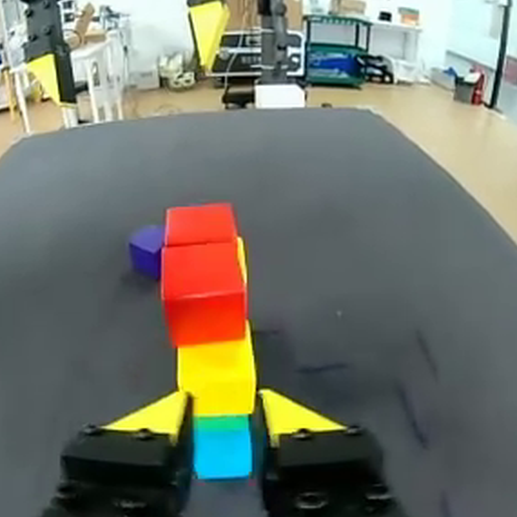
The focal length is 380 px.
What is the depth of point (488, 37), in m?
3.223
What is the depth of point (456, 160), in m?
2.291
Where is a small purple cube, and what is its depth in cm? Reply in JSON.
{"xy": [147, 242], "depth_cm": 30.6}
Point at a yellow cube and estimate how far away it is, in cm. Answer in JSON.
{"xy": [216, 372], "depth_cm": 14.2}
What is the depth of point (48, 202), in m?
0.425
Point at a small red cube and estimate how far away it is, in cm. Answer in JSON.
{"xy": [204, 287], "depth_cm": 13.7}
